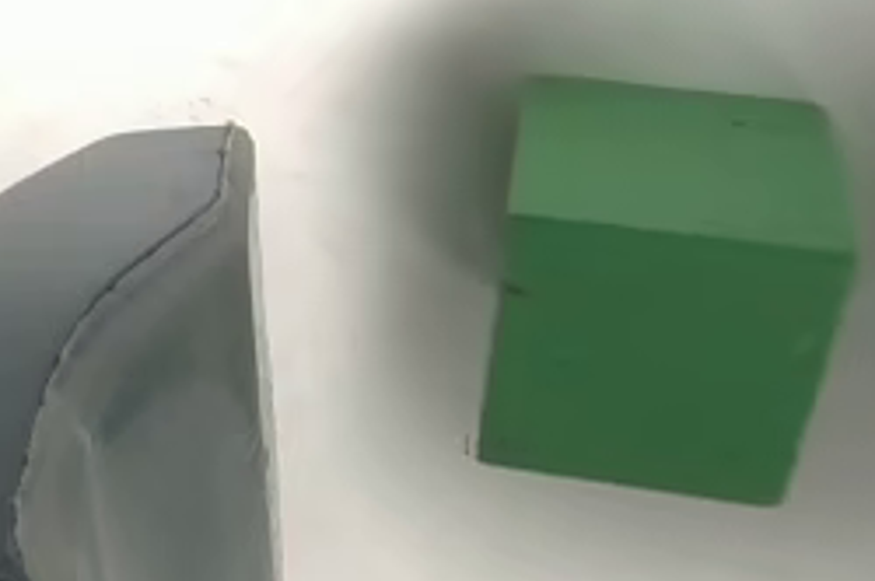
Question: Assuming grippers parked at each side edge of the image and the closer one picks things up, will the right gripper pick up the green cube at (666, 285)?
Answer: yes

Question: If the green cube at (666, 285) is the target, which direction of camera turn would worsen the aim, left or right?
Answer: left

